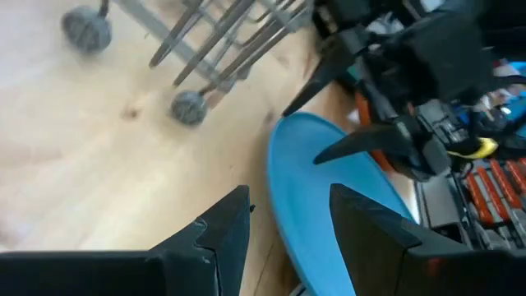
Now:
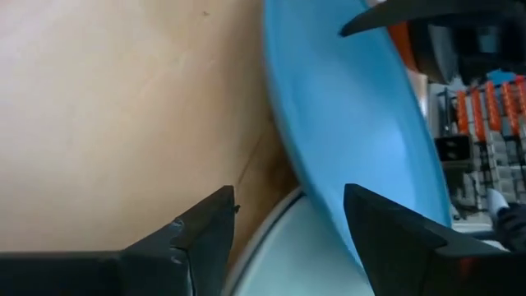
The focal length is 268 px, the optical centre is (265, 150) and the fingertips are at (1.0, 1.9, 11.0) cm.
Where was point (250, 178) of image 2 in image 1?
[266, 277]
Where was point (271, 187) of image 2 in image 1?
[282, 284]
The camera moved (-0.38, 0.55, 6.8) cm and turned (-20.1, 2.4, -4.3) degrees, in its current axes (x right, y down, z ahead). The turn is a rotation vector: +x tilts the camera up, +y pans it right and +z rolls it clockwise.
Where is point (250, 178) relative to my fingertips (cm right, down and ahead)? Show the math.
Match in image 1: (266, 277)
Lens distortion: small
With the camera's turn undone = (266, 277) rotated by (20.1, -2.4, 4.3) degrees = (250, 174)
Parallax in y = 174 − 178 = -4 px, too small to triangulate
Estimated depth ≈ 13.2 cm
Right of the camera = (x − centre x) × depth / focal length = (250 − 265) × 13.2 / 268 = -0.7 cm
Down from the camera = (y − centre y) × depth / focal length = (178 − 150) × 13.2 / 268 = 1.4 cm
Offset = (right, down, depth) − fingertips = (-0.7, 1.4, 13.2) − (1.0, 1.9, 11.0) = (-1.7, -0.5, 2.2) cm
Between the fingers? no
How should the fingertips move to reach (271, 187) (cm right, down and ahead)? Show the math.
Match in image 1: (282, 284)
Lens distortion: small
With the camera's turn undone = (282, 284) rotated by (20.1, -2.4, 4.3) degrees = (264, 181)
Parallax in x = 264 − 271 = -7 px, too small to triangulate
Estimated depth ≈ 14.2 cm
Right of the camera = (x − centre x) × depth / focal length = (271 − 265) × 14.2 / 268 = 0.3 cm
Down from the camera = (y − centre y) × depth / focal length = (187 − 150) × 14.2 / 268 = 2.0 cm
Offset = (right, down, depth) − fingertips = (0.3, 2.0, 14.2) − (1.0, 1.9, 11.0) = (-0.7, 0.1, 3.2) cm
Between the fingers? no
